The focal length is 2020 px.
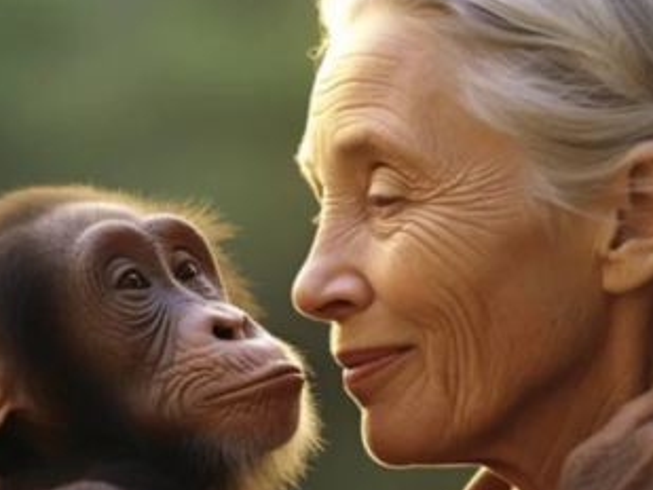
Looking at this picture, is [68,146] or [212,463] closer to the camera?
[212,463]

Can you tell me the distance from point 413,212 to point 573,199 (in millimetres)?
217

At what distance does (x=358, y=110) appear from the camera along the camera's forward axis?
2.73 meters

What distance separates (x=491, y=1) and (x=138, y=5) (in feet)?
27.6

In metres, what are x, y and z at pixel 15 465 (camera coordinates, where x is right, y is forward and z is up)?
(-0.46, 3.02, -0.33)

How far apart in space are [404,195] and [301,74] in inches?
309

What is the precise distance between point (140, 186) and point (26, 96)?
953 mm

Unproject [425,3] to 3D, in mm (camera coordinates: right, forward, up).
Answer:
(134, 2724, 325)

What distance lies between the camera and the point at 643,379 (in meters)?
2.70

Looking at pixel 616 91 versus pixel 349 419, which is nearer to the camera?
pixel 616 91

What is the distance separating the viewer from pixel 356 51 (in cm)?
277

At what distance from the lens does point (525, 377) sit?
8.79 feet

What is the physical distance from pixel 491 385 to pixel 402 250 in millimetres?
216

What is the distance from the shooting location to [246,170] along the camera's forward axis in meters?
10.2

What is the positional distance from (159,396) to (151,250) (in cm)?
25

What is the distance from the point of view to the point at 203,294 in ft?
10.5

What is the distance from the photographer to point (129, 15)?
10888 millimetres

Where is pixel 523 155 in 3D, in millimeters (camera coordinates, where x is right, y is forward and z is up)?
(258, 2650, 118)

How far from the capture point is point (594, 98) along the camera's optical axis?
263 centimetres

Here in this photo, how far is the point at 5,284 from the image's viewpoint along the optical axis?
10.1ft

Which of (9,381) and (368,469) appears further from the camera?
(368,469)
